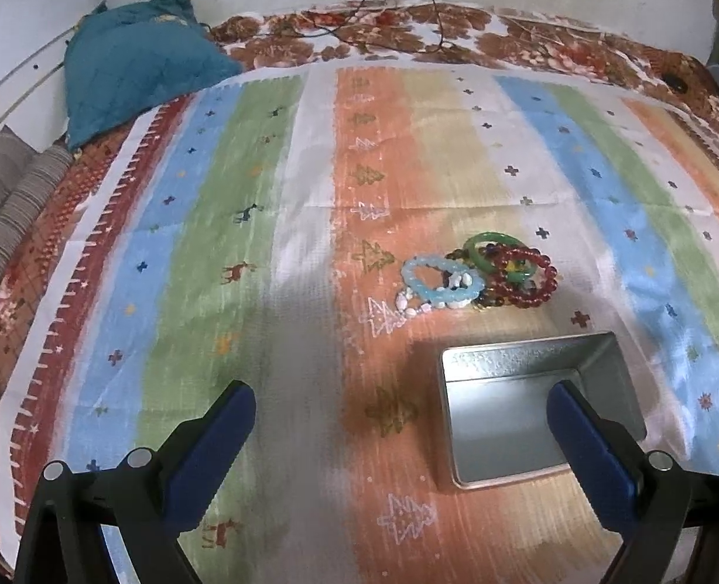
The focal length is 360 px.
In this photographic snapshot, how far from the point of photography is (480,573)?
18.0 cm

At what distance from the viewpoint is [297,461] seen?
24.2 cm

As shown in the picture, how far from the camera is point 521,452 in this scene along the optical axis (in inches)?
9.32

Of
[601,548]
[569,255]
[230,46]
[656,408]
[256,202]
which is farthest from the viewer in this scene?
[230,46]

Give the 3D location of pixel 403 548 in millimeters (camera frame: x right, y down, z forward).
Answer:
(25, 177, 201)

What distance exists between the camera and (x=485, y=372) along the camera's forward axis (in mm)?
257

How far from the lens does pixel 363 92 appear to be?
546 millimetres

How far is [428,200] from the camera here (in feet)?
1.30

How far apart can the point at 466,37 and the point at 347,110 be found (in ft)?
1.54

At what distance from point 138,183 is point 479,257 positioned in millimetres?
494

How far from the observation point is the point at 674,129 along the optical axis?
54.0 cm

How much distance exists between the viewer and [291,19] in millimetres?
742

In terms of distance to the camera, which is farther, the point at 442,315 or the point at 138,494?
the point at 442,315

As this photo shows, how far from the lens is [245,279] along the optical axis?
34.3 centimetres

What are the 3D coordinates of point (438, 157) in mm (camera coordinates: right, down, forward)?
(101, -177, 442)

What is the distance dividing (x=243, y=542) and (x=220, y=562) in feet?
0.09

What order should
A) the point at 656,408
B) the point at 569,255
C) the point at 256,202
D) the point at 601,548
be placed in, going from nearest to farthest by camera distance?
the point at 601,548
the point at 656,408
the point at 569,255
the point at 256,202

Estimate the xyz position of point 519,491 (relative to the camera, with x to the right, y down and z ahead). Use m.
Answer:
(0.116, 0.152, 0.221)

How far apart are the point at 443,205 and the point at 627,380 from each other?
27.2 cm

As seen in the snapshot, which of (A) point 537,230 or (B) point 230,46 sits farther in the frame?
(B) point 230,46

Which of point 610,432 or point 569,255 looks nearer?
point 610,432

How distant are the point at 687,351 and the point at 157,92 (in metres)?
0.95

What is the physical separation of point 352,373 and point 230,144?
1.307 feet
